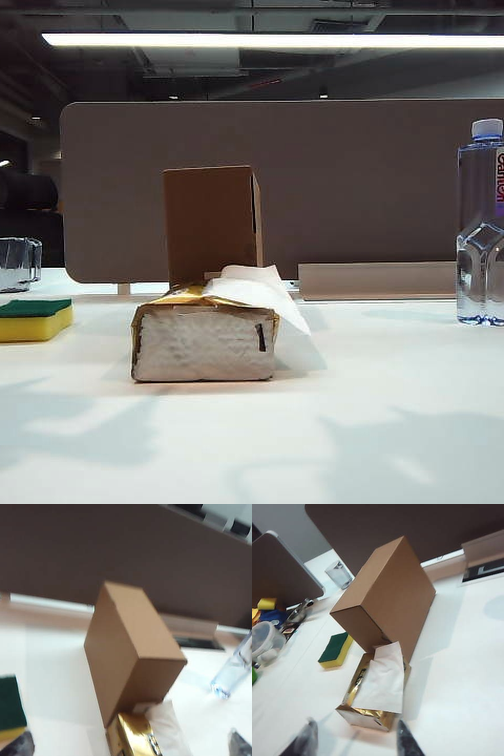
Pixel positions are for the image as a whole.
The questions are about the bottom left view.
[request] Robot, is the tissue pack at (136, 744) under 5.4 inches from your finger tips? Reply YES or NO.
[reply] NO.
